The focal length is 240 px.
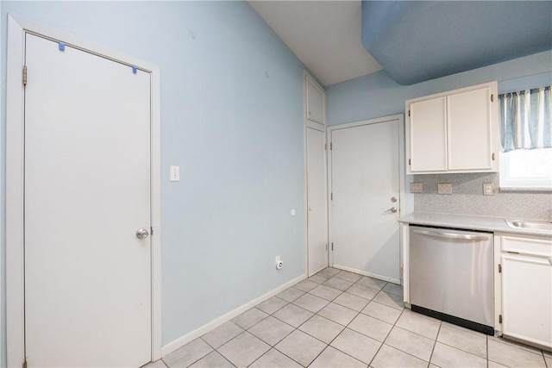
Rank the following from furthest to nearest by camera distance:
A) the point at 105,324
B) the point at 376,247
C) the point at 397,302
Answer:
the point at 376,247
the point at 397,302
the point at 105,324

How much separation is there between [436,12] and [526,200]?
6.12 ft

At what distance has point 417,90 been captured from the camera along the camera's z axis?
2.82m

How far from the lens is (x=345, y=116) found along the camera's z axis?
134 inches

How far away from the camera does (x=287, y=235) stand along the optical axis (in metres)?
2.91

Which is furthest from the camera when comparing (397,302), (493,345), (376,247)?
(376,247)

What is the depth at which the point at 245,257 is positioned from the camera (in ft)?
7.85

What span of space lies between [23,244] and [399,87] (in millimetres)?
3652

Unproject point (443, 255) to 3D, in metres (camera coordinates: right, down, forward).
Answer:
(1.46, 0.62, 2.07)

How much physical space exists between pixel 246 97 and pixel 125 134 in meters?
1.21

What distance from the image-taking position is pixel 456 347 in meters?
1.78

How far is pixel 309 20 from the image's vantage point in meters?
2.54

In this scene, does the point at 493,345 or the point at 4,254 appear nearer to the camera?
the point at 4,254

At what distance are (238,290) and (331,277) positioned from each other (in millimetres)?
1441

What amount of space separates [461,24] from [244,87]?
183cm

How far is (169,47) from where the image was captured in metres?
1.82

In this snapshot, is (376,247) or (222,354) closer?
(222,354)

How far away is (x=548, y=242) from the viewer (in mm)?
1679

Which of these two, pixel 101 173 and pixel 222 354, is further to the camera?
pixel 222 354

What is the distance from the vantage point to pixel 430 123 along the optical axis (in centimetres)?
240

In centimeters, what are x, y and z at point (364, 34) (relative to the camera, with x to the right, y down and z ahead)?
(80, -135, 215)

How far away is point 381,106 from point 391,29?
1.31 m

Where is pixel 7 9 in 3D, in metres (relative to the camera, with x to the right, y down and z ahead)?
(-1.34, -0.87, 1.19)
